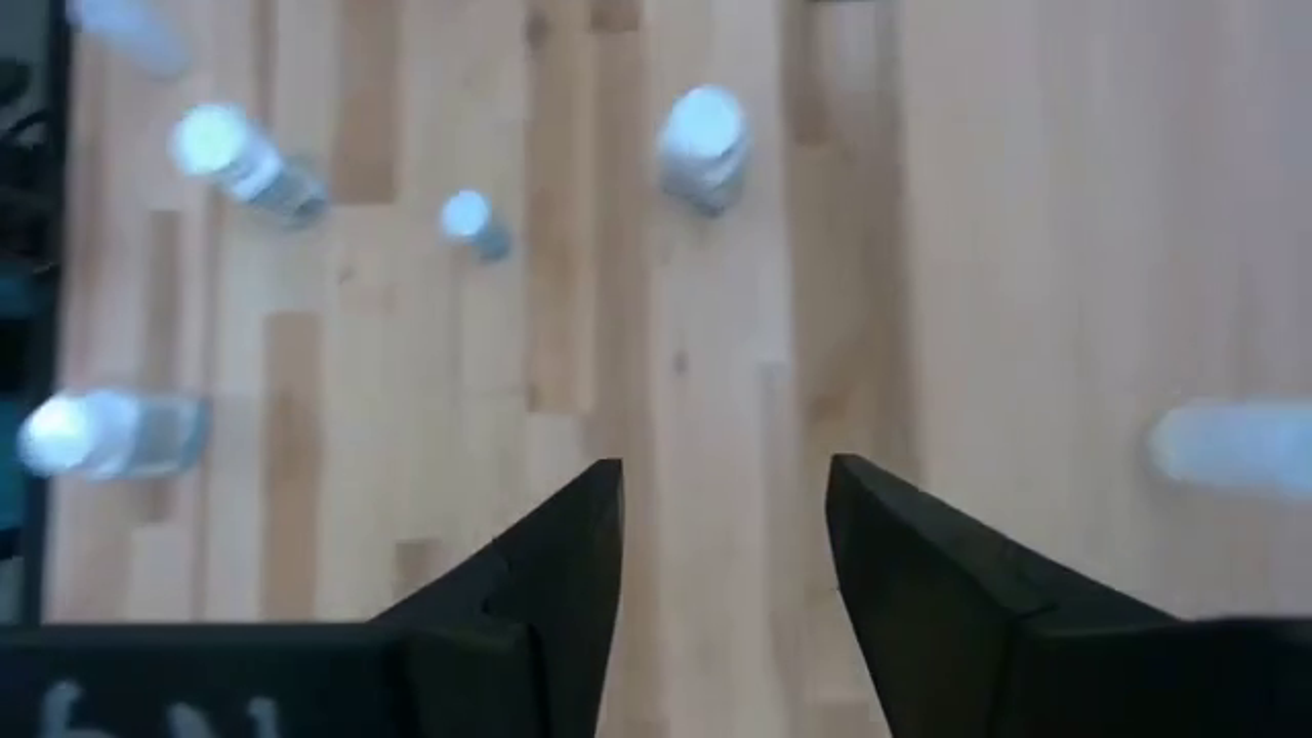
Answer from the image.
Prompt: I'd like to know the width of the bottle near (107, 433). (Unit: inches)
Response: Somewhere near 2.0in.

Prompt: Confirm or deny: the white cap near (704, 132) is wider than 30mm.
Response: yes

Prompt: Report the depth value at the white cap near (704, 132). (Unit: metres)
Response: Maybe 0.364m.

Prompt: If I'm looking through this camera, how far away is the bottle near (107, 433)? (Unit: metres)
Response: About 0.367m from the camera.

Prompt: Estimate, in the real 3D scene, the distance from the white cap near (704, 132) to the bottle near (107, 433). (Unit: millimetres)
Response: Roughly 371mm in a straight line.

